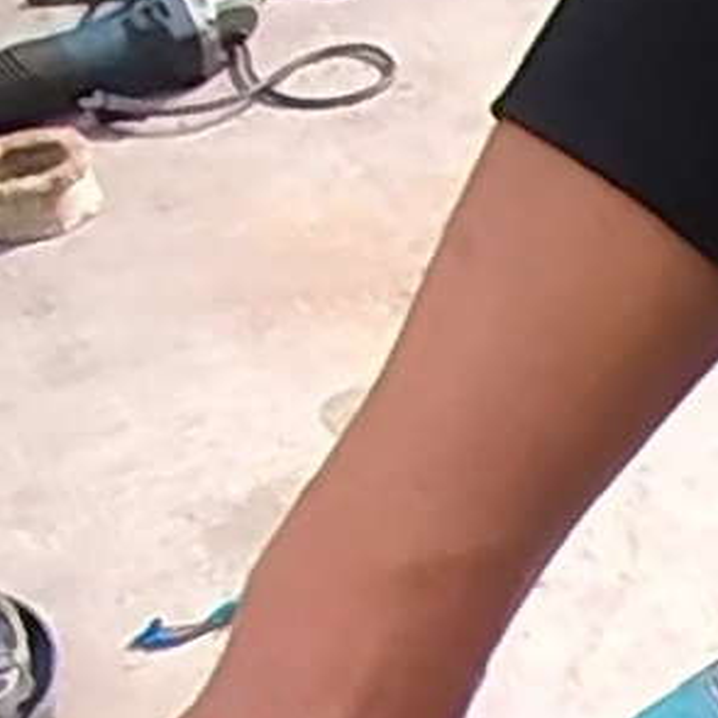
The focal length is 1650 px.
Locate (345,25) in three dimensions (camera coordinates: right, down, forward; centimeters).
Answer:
(-1.0, -28.3, 142.5)

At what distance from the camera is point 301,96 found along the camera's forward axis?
1355 millimetres

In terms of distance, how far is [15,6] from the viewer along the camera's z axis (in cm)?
148.6

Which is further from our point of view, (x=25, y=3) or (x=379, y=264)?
(x=25, y=3)

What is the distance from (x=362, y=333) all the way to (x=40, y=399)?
0.206 metres

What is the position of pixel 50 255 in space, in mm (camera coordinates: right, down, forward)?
(-212, -71, 1161)

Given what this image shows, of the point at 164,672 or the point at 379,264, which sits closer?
the point at 164,672

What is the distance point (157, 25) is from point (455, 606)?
1.068 metres

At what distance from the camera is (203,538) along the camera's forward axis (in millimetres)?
917

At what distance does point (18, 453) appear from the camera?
0.977m

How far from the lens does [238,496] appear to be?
0.941 m

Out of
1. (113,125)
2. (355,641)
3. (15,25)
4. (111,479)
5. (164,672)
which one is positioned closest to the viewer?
(355,641)

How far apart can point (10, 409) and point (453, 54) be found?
1.817ft

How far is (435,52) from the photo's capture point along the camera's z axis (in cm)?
139.3

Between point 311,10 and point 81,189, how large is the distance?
345mm

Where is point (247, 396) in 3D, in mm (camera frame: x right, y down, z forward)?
(-67, 23, 1014)

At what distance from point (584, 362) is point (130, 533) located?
25.10 inches

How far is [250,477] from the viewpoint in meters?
0.953

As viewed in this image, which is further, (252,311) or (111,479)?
(252,311)

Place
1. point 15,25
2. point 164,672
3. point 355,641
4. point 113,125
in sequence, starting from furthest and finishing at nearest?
point 15,25, point 113,125, point 164,672, point 355,641

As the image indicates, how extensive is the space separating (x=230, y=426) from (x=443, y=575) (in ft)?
2.269

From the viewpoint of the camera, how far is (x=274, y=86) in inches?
53.05

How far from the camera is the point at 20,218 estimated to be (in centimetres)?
117.6
